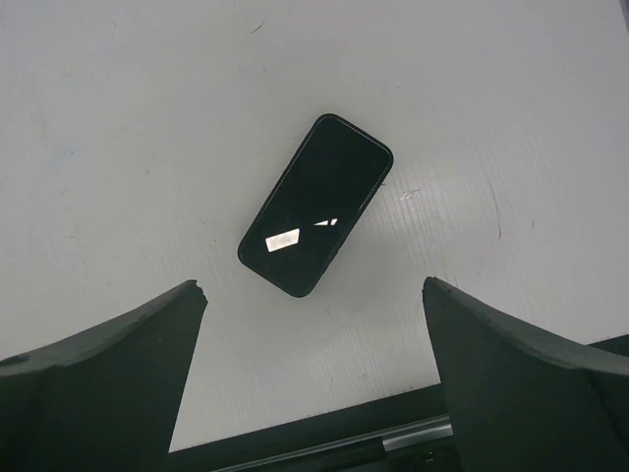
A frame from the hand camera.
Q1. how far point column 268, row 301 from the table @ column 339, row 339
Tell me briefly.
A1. About 7.2 centimeters apart.

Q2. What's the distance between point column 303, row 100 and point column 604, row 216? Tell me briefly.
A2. Close to 26.9 centimeters.

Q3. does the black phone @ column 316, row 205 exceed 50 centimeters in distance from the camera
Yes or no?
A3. no

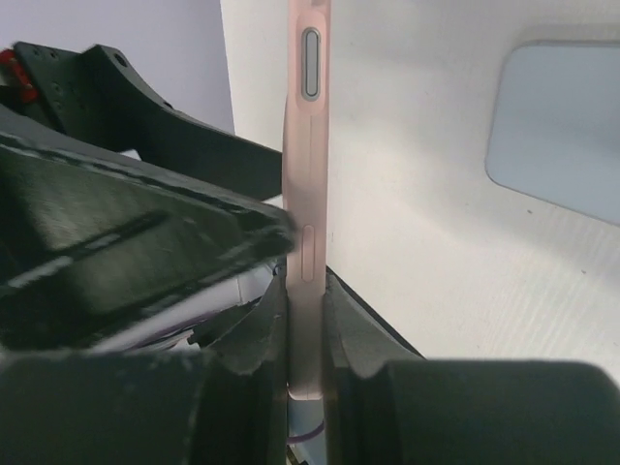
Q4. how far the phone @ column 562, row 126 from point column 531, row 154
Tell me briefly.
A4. About 2.0 centimeters apart.

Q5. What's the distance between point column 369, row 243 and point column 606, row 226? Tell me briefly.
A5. Close to 19.0 centimeters.

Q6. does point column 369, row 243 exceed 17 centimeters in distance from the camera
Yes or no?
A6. yes

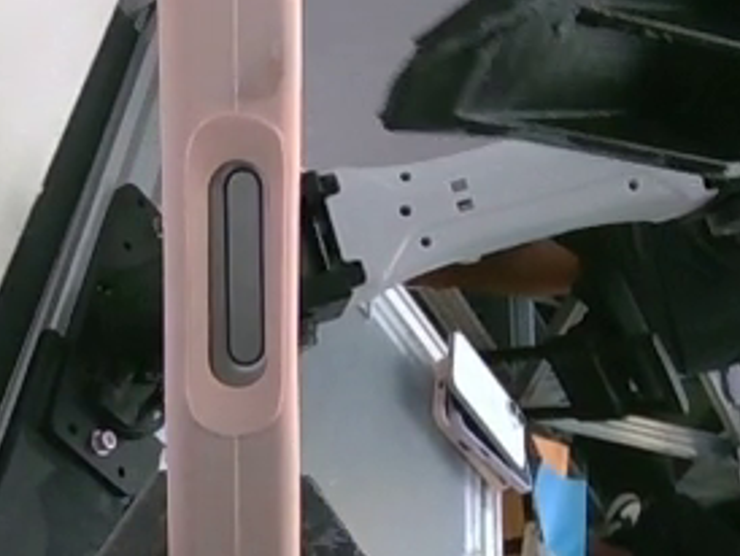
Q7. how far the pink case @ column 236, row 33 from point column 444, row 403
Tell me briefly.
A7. About 92.1 centimeters apart.

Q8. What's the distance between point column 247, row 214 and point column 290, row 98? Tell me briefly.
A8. Close to 1.0 centimeters.

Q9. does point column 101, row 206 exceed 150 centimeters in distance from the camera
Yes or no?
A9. no

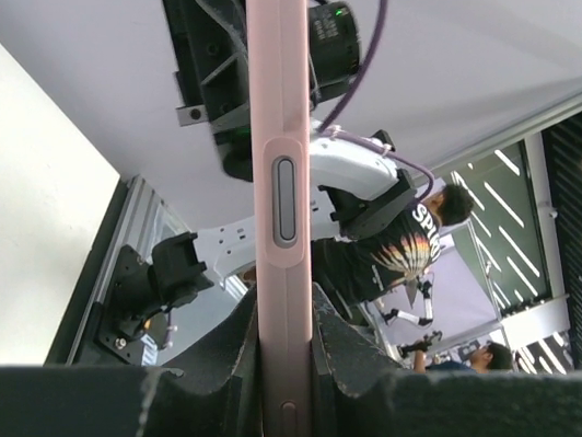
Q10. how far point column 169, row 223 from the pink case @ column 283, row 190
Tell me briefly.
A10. About 82.2 centimeters apart.

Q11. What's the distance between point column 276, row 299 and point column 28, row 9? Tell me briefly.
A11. Close to 78.0 centimeters.

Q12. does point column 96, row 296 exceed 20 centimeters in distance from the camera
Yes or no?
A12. yes

